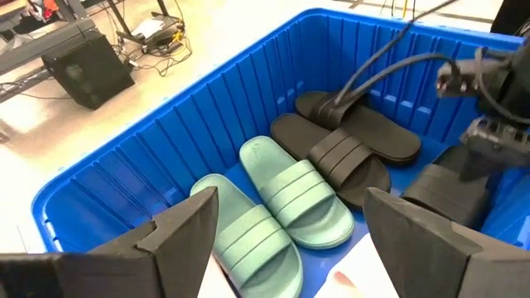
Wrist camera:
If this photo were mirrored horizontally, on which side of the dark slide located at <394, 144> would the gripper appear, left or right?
right
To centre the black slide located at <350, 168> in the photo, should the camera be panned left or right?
right
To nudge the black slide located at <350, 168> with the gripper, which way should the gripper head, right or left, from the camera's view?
right
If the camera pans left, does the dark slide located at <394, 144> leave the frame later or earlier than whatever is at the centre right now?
earlier
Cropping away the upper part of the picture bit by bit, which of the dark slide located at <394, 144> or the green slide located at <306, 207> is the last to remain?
the green slide
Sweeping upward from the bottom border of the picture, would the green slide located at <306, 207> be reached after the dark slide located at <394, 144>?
no
